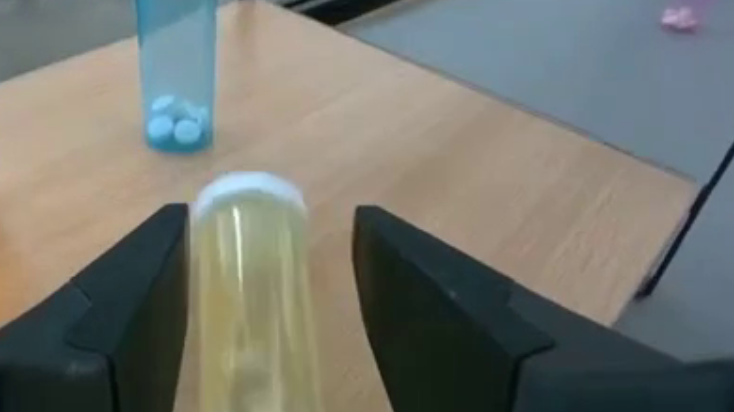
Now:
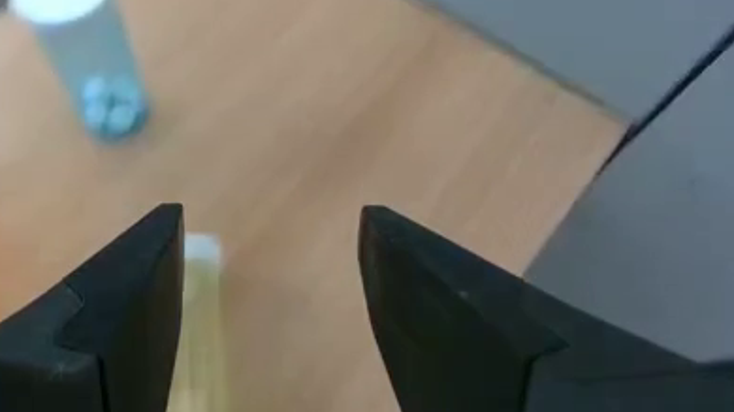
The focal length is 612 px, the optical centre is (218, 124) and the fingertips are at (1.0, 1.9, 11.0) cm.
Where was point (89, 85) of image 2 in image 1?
[160, 100]
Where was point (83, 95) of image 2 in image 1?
[152, 107]
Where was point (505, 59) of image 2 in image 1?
[563, 129]
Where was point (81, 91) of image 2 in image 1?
[152, 104]
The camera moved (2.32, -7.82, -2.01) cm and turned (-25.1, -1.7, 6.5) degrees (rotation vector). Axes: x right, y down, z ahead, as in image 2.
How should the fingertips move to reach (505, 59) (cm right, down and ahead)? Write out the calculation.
In image 1: (563, 129)
Lens distortion: small
With the camera's turn undone = (563, 129) rotated by (25.1, 1.7, -6.5) degrees = (612, -207)
Shift in y = -207 - 59 = -266 px
Pixels from centre = -207 - 124 = -331 px
Depth = (focal length * move down - pixels from centre * move ahead) / shift = (612 * (-7.82) - (-331) * (-2.01)) / (-266) = (-4785.84 - 665.31) / (-266) = -5451.15 / (-266) = 20.5 cm
Right of the camera = (x - centre x) * depth / focal length = (505 - 218) * 20.5 / 612 = 9.6 cm
Down from the camera = (y - centre y) * depth / focal length = (59 - 124) * 20.5 / 612 = -2.2 cm
From the fingertips = (right, down, depth) - fingertips = (9.6, -2.2, 20.5) - (1.0, 1.9, 11.0) = (8.6, -4.1, 9.5) cm
Between the fingers? no
